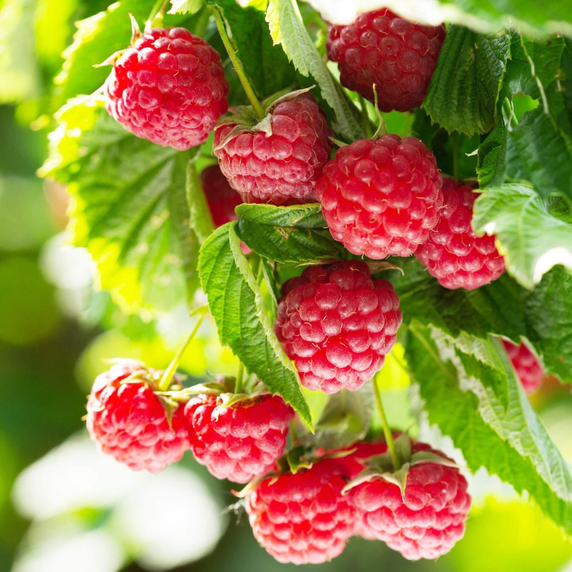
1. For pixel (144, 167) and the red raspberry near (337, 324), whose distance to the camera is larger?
pixel (144, 167)
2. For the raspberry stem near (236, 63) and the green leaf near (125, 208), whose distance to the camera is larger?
the green leaf
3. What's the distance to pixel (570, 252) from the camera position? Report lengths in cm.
~12.2cm
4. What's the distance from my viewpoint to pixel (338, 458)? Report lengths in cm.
~18.8cm
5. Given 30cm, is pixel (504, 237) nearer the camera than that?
yes
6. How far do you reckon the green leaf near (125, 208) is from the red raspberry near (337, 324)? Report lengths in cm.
~7.2cm
